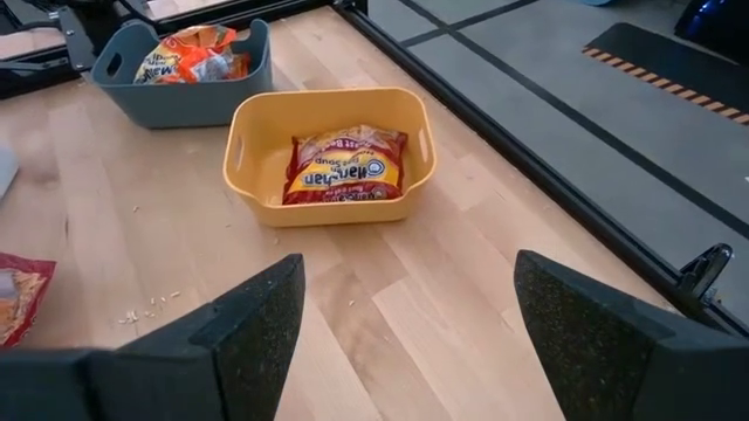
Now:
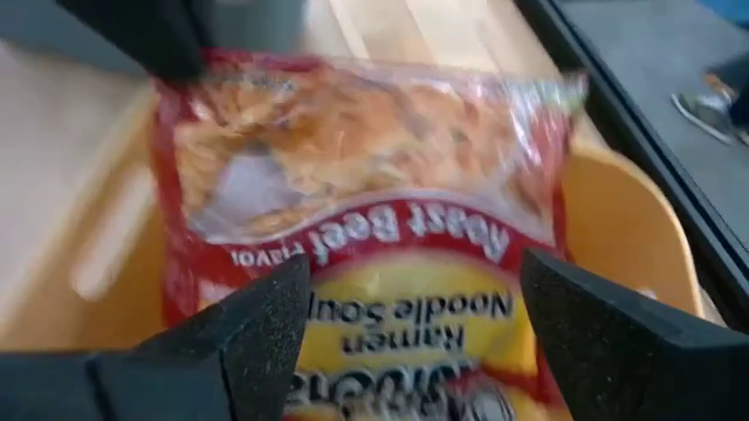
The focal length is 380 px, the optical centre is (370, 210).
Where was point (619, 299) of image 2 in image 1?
on the gripper
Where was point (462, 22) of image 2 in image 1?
[350, 62]
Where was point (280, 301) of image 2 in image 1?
on the gripper
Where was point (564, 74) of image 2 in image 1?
[406, 70]
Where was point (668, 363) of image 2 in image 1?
on the gripper
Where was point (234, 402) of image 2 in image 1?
on the gripper
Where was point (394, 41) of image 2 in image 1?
[319, 80]
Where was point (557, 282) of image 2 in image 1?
on the gripper
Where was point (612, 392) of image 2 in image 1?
on the gripper
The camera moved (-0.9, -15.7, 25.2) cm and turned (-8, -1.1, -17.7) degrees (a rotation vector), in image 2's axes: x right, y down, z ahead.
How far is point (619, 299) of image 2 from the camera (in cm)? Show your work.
Same point in image 1: it moves with the camera, so can't triangulate
Estimated depth ≈ 7.2 cm
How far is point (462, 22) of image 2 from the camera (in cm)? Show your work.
Same point in image 1: (350, 62)
Lens distortion: small
With the camera's turn undone = (350, 62) rotated by (8, 1.1, 17.7) degrees = (414, 0)
Disparity in x = 414 − 462 = -48 px
Pixels from centre = 414 − 370 = 44 px
Depth = (focal length × move right − pixels from centre × move ahead) / disparity = (380 × (-0.9) − 44 × 25.2) / (-48) = (-342 − 1108.8) / (-48) = -1450.8 / (-48) = 30.2 cm
